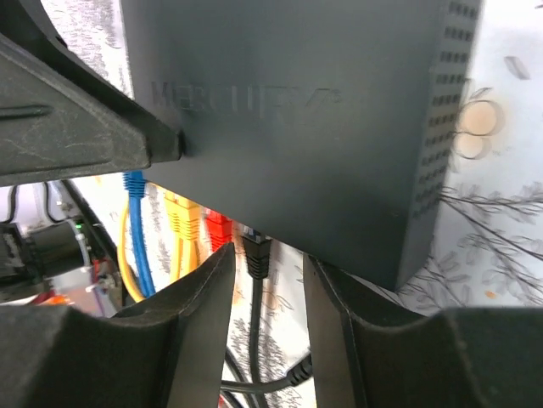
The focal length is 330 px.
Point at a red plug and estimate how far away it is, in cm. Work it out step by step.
Position in the image: (219, 225)
Edge pixels: (208, 231), (232, 226)
Size in pixels = √((232 - 208)² + (231 - 226)²) = 25 px
Physical size ≈ 1.4 cm
Depth = focal length · physical size / size in pixels = 330 · 1.4 / 25 = 18.5 cm
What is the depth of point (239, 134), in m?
0.127
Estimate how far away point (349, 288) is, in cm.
9.2
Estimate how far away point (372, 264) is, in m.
0.100
